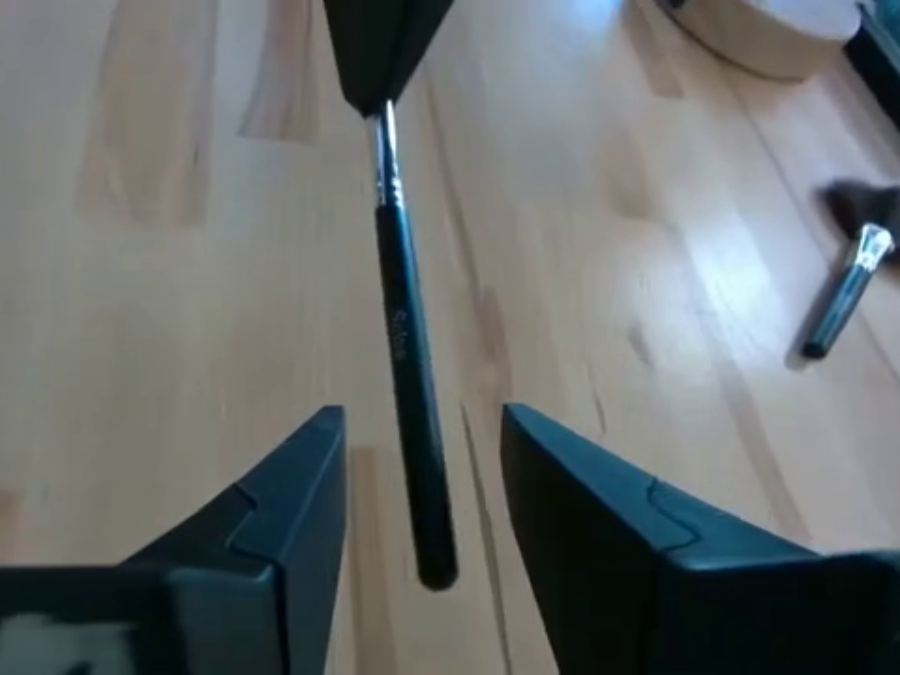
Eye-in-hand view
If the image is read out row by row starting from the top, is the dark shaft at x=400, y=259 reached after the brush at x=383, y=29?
yes
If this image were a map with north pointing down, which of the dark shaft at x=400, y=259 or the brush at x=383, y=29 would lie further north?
the dark shaft
